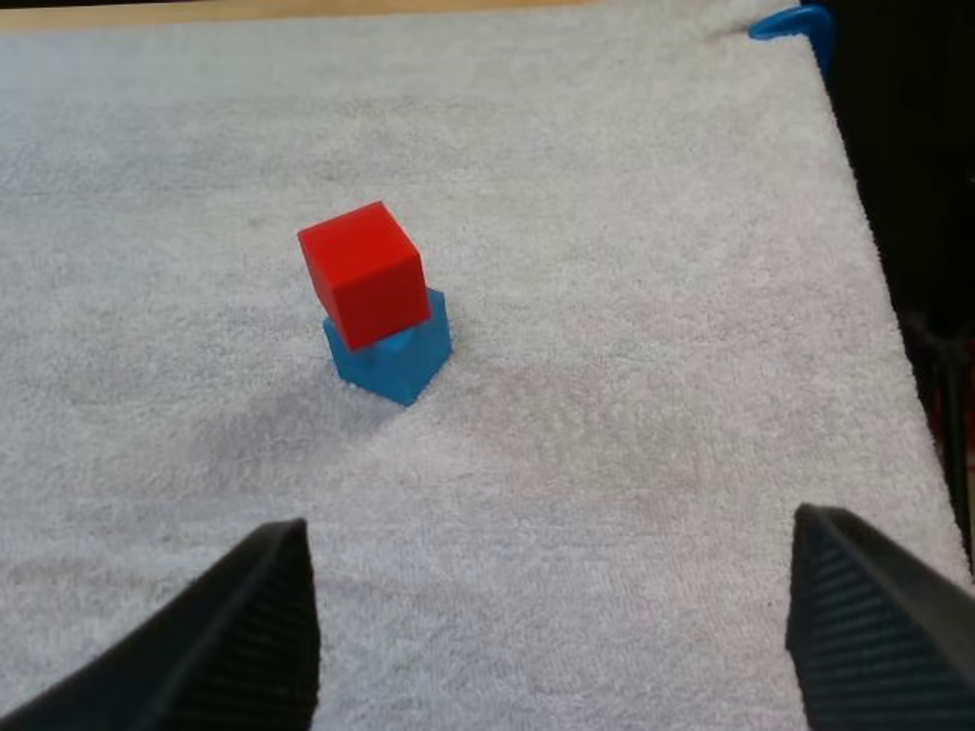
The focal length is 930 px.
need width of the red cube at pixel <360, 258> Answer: Approximately 0.047 m
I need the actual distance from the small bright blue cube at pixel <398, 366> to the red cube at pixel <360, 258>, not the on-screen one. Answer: Approximately 0.052 m
